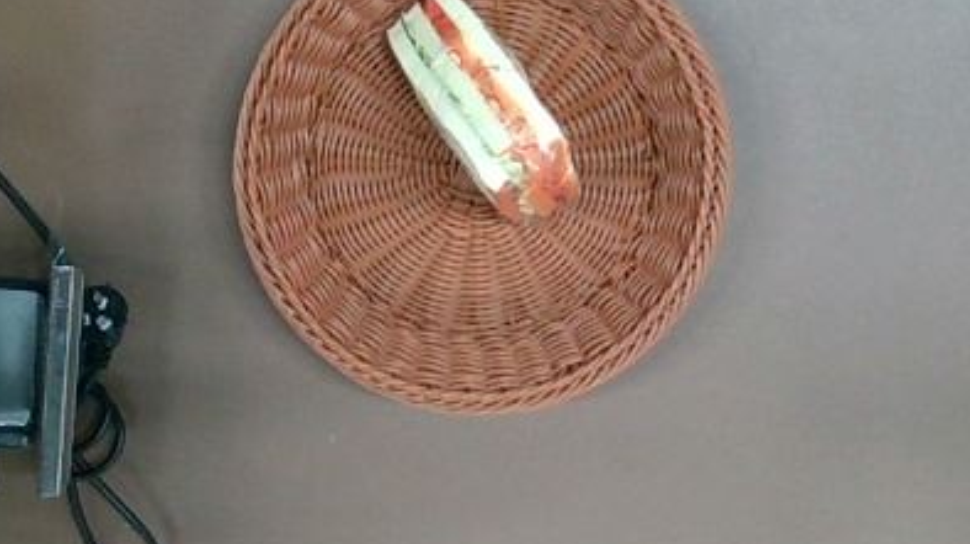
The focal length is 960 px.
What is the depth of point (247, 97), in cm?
56.6
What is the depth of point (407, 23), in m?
0.560
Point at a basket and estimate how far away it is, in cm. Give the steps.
Location: (372, 269)
Edges: (235, 163), (729, 163)
Span in the image = 729 - 235 = 494 px
True span ≈ 29.3 cm
Depth = focal length × true span / span in the image = 960 × 29.3 / 494 = 56.9 cm
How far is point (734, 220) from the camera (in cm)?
61.8
